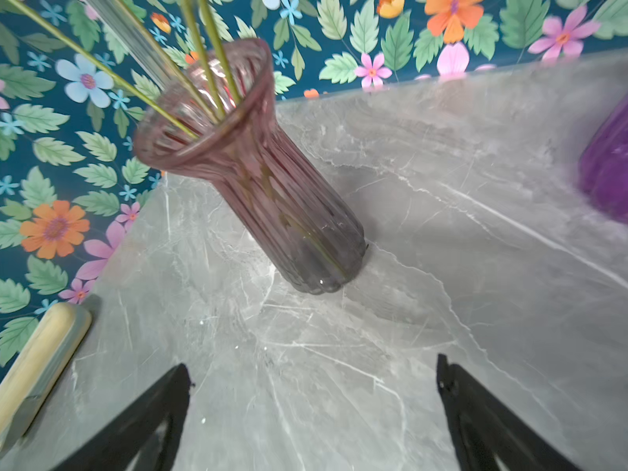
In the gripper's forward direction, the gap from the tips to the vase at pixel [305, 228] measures 13 centimetres.
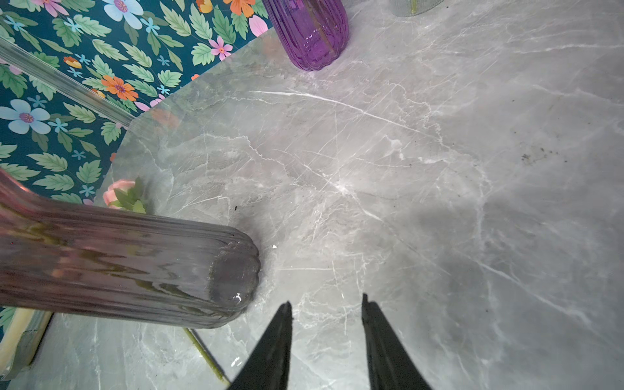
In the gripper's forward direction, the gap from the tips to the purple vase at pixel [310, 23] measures 31 centimetres.
